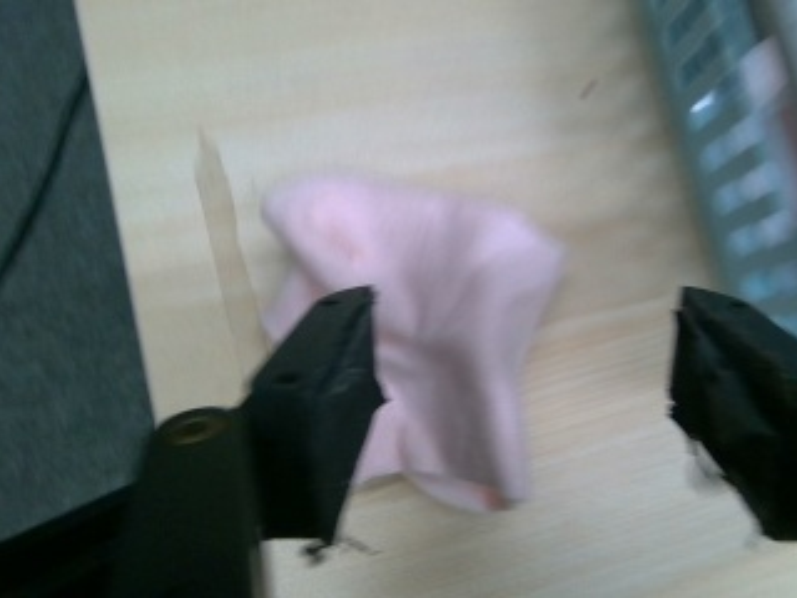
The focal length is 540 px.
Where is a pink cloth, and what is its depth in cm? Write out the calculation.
Pixel: (452, 310)
Edge pixels: (375, 476), (419, 190)
Size in the image = √((419 - 375)² + (476 - 190)²) = 289 px
Real size ≈ 9.0 cm
Depth = focal length · real size / size in the image = 540 · 9.0 / 289 = 16.8 cm
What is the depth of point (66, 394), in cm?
72.6
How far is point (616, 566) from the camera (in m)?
0.181
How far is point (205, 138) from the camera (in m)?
0.179
